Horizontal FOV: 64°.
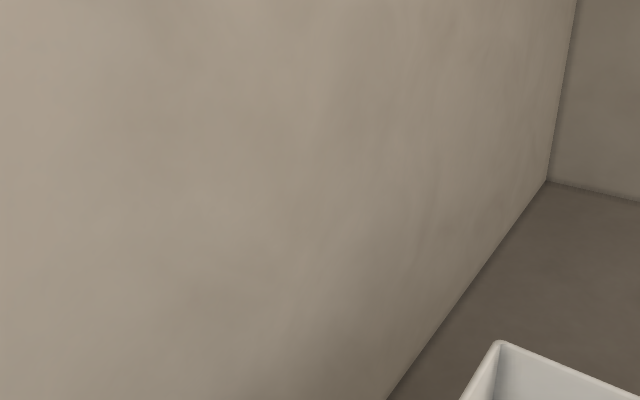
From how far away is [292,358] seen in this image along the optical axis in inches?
48.44

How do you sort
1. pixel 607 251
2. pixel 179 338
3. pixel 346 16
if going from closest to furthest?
pixel 179 338 → pixel 346 16 → pixel 607 251

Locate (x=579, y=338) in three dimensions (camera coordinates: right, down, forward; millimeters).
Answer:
(1009, 539, 1996)

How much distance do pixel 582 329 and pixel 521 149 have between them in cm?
84.1

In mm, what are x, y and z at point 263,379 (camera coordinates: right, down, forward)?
(-127, 403, 1153)

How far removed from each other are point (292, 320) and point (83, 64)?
2.439ft

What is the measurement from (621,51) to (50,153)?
2655 millimetres

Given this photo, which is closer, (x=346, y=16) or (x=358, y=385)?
(x=346, y=16)

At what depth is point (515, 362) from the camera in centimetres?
79.5

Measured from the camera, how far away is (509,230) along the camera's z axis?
2.628m

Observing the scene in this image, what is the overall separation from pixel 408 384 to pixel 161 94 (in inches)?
59.43

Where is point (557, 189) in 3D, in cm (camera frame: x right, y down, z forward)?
(135.3, -6.0, 292.4)

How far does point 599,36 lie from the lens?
2.508 meters

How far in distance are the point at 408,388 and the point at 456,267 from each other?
519mm

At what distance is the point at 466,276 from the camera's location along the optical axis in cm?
222.9

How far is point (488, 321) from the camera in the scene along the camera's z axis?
2.108 meters

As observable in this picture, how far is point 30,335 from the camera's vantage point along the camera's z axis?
26.59 inches

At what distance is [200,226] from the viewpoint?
2.857 feet

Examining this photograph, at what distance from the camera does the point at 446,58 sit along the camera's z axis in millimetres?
1479

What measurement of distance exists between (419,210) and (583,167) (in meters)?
1.699

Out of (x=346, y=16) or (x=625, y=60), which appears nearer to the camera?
(x=346, y=16)

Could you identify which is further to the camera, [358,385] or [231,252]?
[358,385]

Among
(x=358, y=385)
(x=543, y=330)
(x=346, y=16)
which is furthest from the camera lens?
(x=543, y=330)
